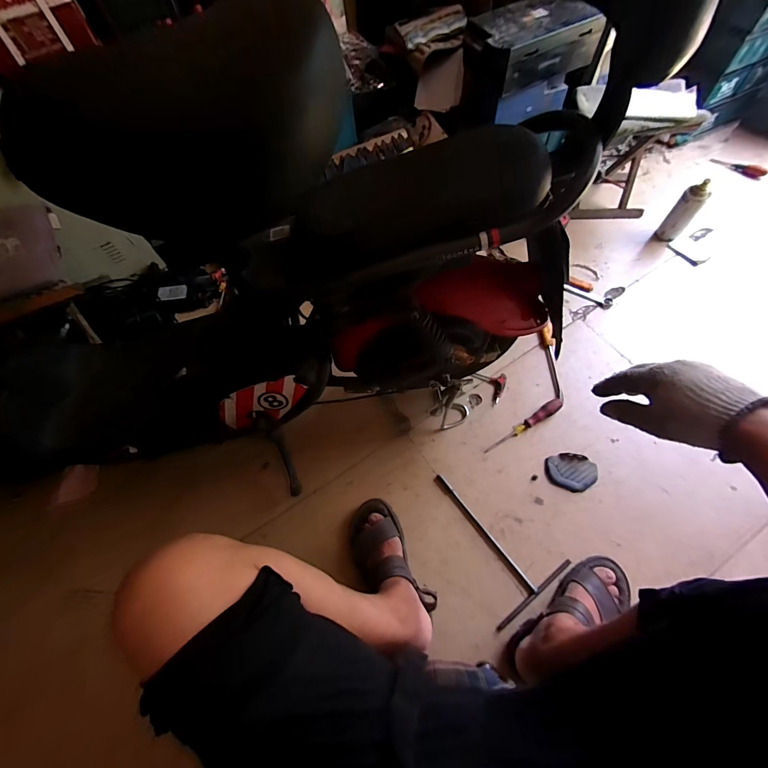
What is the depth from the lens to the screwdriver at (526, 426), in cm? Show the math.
Edges: (484, 451), (563, 402)
Physical size across the line of sight ~ 22.5 cm
Apparent size = sqrt((563 - 484)**2 + (451 - 402)**2) = 93 px
Focal length ~ 350 px
Depth = focal length * physical size / apparent size = 350 * 22.5 / 93 = 84.7 cm
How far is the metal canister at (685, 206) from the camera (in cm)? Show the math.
Edges: (709, 178), (662, 242)
Physical size across the line of sight ~ 22.9 cm
Apparent size = sqrt((709 - 662)**2 + (242 - 178)**2) = 79 px
Depth = focal length * physical size / apparent size = 350 * 22.9 / 79 = 101.5 cm
